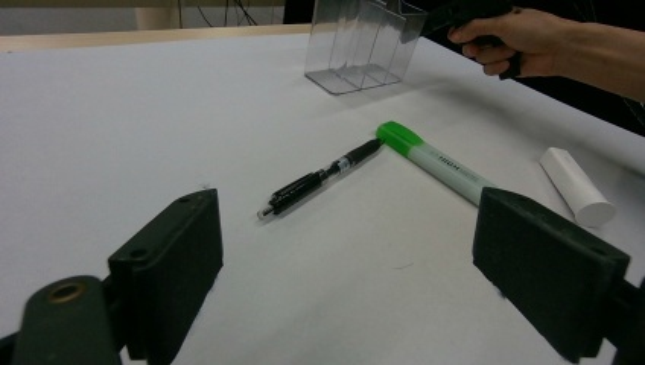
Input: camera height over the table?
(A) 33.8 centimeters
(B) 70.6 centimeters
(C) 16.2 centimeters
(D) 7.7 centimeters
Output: C
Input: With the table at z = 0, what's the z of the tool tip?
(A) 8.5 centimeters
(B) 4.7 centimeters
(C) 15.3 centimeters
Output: A
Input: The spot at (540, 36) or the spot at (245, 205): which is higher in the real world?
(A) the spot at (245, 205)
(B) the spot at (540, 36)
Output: B
